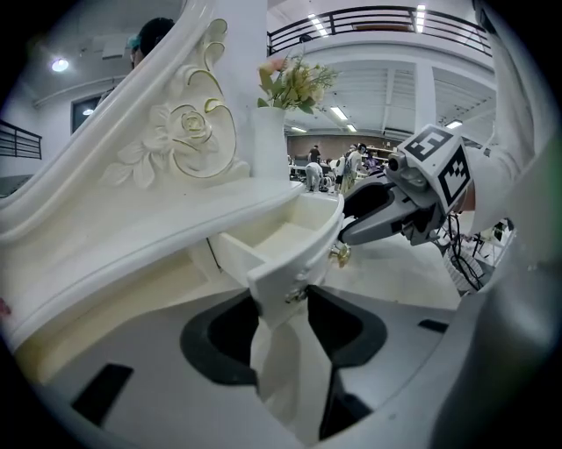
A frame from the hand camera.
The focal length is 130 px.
Estimate depth: the spot at pixel <266, 103>. Answer: 8.8 in
Could you check if the spot at pixel <205, 211> is closer to the camera than 2.4 in? Reply YES or NO. Answer: NO
Looking at this photo, what's the depth of the small knob at <297, 296>? Answer: 3.6 in
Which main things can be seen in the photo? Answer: In view are a white piece of furniture with an open drawer, flowers in a white vase, robot grippers, cables, a railing, ceiling lights and some people in the background.
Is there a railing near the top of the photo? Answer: Yes, there is.
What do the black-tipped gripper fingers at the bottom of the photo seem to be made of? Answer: They seem to be made of plastic or rubber.
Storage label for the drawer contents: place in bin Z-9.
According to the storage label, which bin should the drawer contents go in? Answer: The drawer contents should go in bin Z-9.
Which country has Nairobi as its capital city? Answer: Nairobi is the capital city of Kenya.
